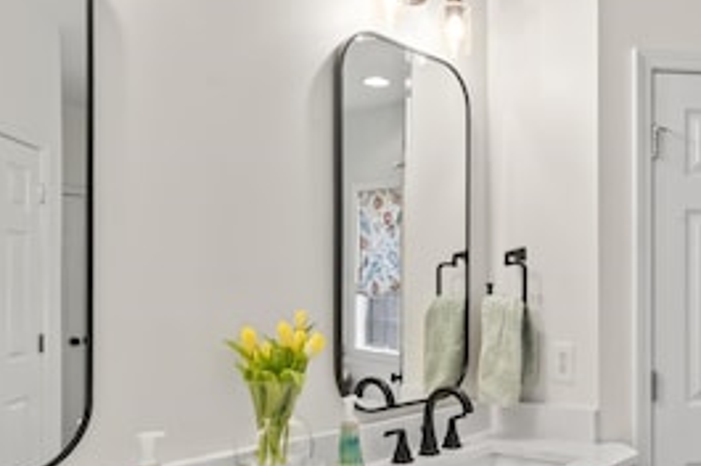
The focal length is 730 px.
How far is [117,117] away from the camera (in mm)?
1621

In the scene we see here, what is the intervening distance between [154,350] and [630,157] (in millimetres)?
1457

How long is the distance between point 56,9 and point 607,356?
5.47 ft

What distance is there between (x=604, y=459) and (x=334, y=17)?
1.42m

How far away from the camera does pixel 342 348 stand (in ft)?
6.56

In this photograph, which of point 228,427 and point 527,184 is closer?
point 228,427

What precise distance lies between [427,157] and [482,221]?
35 centimetres

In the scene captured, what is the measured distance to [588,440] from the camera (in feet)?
7.03

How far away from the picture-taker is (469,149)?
2420 millimetres

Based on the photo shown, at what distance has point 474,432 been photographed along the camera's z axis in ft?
7.67

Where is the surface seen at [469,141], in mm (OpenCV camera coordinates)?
(409, -303, 2425)

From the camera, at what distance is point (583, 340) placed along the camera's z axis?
7.20ft

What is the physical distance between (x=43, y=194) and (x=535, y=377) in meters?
1.49

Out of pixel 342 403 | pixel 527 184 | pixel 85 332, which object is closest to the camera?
pixel 85 332

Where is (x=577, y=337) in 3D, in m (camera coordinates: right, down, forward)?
(0.72, 0.33, 2.21)

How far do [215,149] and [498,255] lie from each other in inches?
42.9

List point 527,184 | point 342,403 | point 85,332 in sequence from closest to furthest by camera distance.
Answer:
point 85,332 → point 342,403 → point 527,184

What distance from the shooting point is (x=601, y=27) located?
7.22 ft

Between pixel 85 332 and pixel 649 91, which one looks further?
pixel 649 91

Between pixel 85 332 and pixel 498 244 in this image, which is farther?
pixel 498 244

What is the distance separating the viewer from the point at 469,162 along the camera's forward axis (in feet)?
7.93

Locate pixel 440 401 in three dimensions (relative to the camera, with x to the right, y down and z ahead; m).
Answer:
(0.29, 0.53, 2.27)

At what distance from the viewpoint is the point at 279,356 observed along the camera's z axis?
1620 millimetres
